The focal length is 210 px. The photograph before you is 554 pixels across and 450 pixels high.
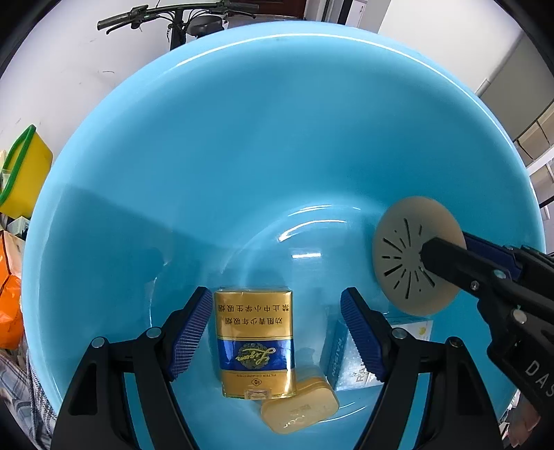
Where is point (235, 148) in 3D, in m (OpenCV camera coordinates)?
(-0.017, -0.035, 0.083)

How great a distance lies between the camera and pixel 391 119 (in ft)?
0.276

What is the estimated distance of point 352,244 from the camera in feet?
0.513

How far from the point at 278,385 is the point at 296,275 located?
0.273 ft

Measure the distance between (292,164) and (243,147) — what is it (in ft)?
0.107

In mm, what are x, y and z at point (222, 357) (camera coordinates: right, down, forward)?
(-36, 84, 123)

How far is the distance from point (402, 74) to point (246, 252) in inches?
5.53

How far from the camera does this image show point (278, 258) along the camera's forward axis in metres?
0.151

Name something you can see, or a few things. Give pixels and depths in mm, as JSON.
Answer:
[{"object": "gold cigarette pack", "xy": [255, 341], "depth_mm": 125}, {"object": "blue basin", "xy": [277, 138], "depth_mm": 88}]

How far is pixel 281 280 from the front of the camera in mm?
151

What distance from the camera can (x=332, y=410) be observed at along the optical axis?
126 millimetres

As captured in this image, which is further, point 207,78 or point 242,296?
point 242,296

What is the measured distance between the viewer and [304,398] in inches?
4.98

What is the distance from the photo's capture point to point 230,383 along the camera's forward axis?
0.396 ft

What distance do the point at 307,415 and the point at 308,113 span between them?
204 mm

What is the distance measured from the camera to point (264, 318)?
0.128 m

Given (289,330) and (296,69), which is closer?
(296,69)
